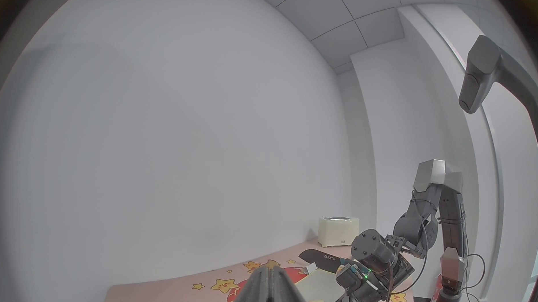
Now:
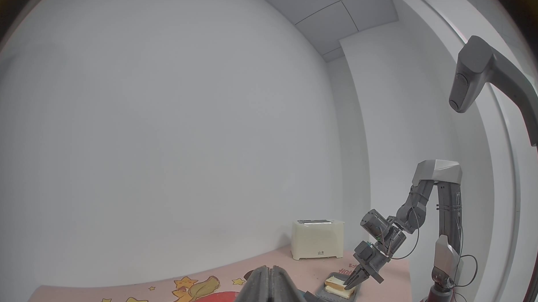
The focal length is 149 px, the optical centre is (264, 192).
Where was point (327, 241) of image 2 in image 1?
[347, 232]
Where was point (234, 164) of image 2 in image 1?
[280, 174]
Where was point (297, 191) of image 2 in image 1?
[320, 194]
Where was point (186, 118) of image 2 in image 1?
[248, 138]
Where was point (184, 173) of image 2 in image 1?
[249, 181]
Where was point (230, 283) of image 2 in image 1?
[286, 262]
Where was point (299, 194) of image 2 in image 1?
[321, 196]
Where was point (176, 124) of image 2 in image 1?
[241, 142]
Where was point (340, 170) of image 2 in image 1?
[349, 175]
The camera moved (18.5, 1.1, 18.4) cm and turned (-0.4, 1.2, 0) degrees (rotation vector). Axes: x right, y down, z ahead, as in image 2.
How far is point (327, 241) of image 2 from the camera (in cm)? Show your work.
Same point in image 1: (347, 232)
Lens distortion: too large to triangulate
Depth ≈ 59.3 cm
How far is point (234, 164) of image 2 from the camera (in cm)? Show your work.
Same point in image 1: (280, 174)
Lens distortion: small
With the camera's turn undone = (280, 174) rotated by (0.4, -1.2, 0) degrees = (277, 173)
Shift in x = 277 − 234 = 43 px
Pixels from centre = 277 − 264 = 13 px
Depth = (focal length × move right − pixels from centre × move ahead) / shift = (149 × 18.5 − 13 × 18.4) / 43 = (2756.5 − 239.2) / 43 = 2517.3 / 43 = 58.5 cm
